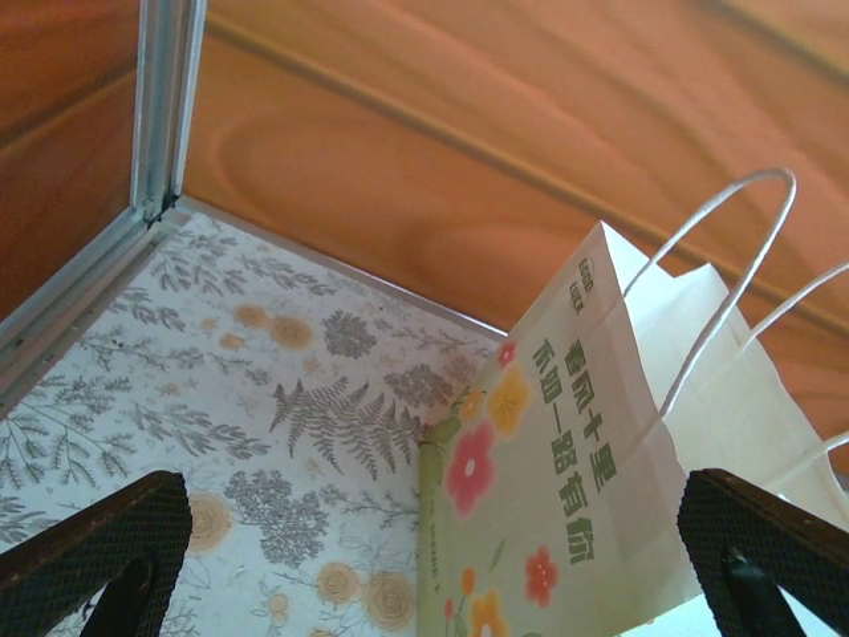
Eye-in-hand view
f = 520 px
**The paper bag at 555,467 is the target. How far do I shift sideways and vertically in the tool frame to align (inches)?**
right 2.7 in / down 4.9 in

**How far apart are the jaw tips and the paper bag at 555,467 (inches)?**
8.0 in

